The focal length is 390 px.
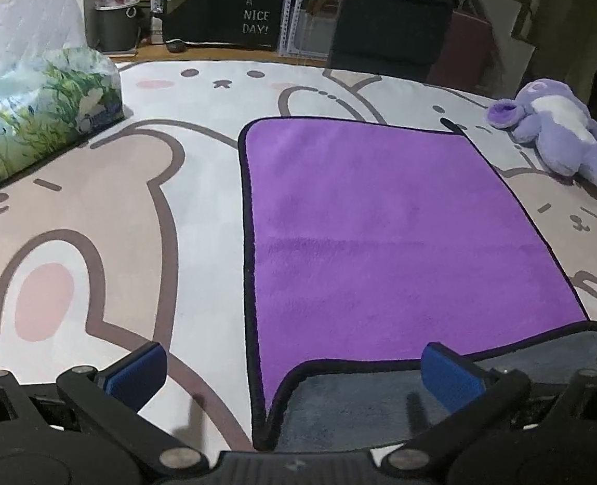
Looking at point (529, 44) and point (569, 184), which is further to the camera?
point (529, 44)

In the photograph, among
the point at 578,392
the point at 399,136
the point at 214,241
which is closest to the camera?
the point at 578,392

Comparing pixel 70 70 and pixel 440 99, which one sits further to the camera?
pixel 440 99

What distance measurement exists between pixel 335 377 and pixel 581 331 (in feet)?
0.68

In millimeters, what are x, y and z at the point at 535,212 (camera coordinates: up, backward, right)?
(36, -381, 269)

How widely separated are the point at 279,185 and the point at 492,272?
0.19 meters

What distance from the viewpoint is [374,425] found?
0.612 ft

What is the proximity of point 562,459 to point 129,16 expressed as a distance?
87.79 inches

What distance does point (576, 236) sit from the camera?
1.204 feet

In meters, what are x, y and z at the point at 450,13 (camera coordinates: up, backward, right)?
(0.759, -1.049, 0.500)

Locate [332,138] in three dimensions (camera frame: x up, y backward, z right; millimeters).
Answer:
(107, -390, 35)

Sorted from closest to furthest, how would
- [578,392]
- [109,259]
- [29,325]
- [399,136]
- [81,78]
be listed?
[578,392] → [29,325] → [109,259] → [81,78] → [399,136]

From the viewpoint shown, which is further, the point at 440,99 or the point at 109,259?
the point at 440,99

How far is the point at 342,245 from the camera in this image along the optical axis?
28.4 centimetres

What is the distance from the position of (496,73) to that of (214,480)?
2659 mm

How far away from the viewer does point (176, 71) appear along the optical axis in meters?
0.47

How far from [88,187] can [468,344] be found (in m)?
0.32

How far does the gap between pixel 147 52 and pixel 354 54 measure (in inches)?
49.54

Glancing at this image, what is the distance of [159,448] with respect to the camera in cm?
6.2

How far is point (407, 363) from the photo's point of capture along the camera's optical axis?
21.8 cm

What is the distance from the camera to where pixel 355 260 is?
276 millimetres

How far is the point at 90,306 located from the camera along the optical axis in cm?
22.0

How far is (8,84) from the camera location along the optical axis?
0.817 feet
